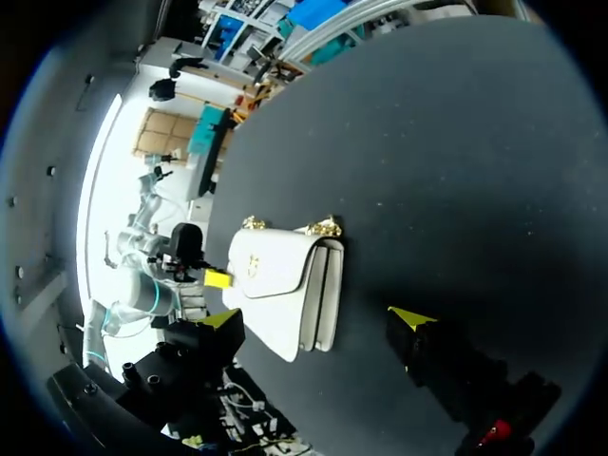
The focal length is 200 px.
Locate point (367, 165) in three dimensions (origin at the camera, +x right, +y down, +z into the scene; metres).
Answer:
(0.057, -0.076, 0.205)

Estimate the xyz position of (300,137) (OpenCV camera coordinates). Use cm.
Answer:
(-2.3, -16.7, 31.3)

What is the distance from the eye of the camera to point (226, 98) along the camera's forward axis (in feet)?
8.712

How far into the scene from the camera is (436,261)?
139 mm

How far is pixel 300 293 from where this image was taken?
17.5 cm

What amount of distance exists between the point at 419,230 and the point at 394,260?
1.37 inches

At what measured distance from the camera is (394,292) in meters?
0.162

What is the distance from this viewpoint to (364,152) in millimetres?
209

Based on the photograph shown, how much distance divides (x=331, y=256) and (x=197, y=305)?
8.701 feet

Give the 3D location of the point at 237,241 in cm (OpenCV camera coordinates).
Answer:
(-12.3, 1.0, 30.5)

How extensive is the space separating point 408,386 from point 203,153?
1728 mm

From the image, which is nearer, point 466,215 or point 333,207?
point 466,215

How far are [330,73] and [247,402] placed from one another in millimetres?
1546

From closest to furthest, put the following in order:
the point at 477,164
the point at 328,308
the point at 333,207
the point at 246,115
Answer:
the point at 477,164
the point at 328,308
the point at 333,207
the point at 246,115

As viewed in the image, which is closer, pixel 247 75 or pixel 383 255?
pixel 383 255

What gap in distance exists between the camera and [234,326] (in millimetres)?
97

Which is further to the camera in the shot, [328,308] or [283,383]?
[283,383]

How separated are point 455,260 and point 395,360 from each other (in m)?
0.101

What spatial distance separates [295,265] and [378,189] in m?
0.109

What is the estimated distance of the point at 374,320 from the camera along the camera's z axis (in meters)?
0.171

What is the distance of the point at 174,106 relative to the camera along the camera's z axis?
81.94 inches

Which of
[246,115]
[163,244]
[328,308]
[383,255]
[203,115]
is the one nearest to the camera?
[383,255]

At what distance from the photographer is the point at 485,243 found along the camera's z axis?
0.359ft
